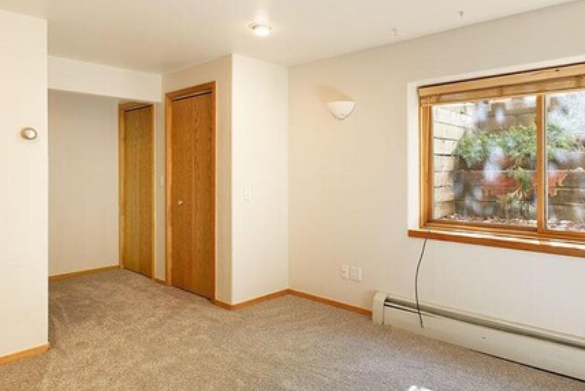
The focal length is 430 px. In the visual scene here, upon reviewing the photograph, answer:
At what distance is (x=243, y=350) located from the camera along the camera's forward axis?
312cm

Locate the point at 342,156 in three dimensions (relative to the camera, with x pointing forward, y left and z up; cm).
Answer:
(394, -47, 37)

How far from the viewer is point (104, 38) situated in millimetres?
3429

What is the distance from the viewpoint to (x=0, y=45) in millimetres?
2887

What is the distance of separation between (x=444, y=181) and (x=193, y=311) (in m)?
2.51

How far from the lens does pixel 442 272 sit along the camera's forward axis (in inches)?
131

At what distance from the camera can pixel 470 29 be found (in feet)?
9.99

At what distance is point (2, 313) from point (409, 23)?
346 cm

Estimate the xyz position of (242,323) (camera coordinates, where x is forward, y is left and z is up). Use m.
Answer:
(3.66, 0.41, -1.06)

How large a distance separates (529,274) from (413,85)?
1678 millimetres

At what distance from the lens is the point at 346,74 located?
12.7 ft

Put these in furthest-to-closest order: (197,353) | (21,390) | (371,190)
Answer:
1. (371,190)
2. (197,353)
3. (21,390)

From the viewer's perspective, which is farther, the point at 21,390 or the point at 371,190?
the point at 371,190

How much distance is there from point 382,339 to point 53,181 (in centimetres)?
413

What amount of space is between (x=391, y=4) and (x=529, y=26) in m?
0.96

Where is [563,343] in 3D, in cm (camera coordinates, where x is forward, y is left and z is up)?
(266, -171, -93)

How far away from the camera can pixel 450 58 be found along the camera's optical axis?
3.17 m

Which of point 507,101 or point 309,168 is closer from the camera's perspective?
point 507,101

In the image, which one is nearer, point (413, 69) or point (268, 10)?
point (268, 10)

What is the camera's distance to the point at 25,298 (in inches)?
121

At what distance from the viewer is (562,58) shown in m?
2.64

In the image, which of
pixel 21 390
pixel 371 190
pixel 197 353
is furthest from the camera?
pixel 371 190

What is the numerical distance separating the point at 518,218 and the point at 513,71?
1.06m
